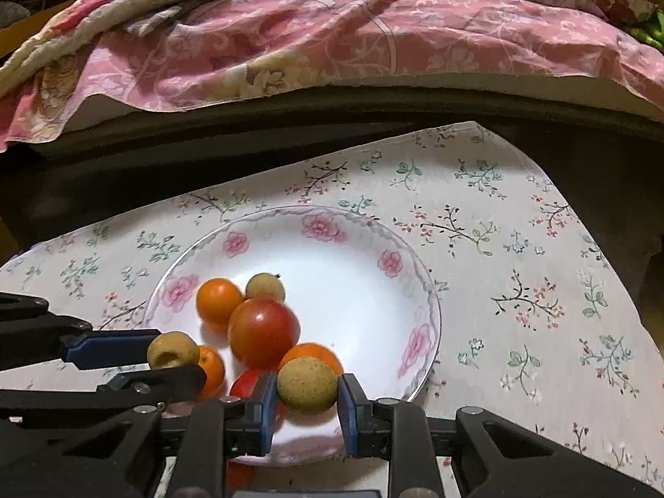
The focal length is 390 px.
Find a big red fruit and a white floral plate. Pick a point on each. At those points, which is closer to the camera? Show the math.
Big red fruit: pixel (263, 329), depth ≈ 21.3 cm
White floral plate: pixel (359, 291), depth ≈ 26.1 cm
Comparison: 21.3 < 26.1
Closer: big red fruit
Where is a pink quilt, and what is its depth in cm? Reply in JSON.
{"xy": [261, 43], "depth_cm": 28.9}
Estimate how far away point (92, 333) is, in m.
0.161
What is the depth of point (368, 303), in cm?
25.4
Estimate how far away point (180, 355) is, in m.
0.180
